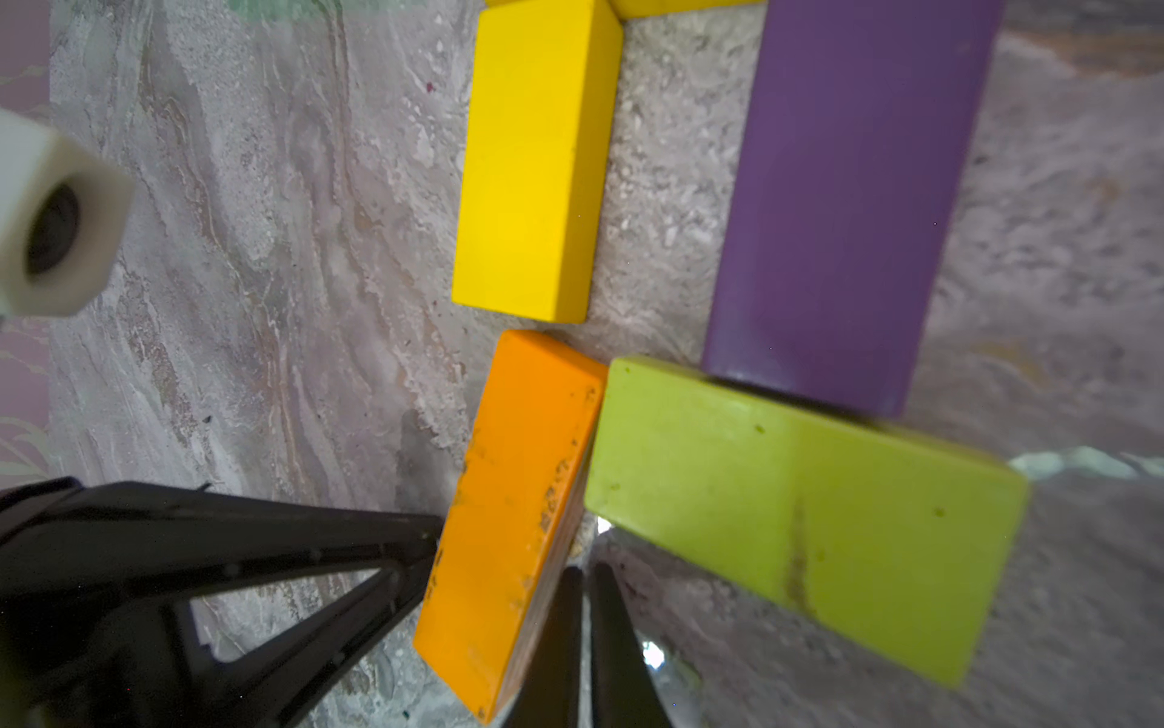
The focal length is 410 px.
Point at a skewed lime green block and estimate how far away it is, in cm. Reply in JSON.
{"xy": [862, 522], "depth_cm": 6.1}
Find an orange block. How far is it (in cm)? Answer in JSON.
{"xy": [511, 524], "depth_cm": 9.2}
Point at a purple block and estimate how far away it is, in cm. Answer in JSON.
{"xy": [870, 74], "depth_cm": 5.7}
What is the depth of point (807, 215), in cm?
6.1
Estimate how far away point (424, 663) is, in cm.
13.1
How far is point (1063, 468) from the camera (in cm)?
6.1
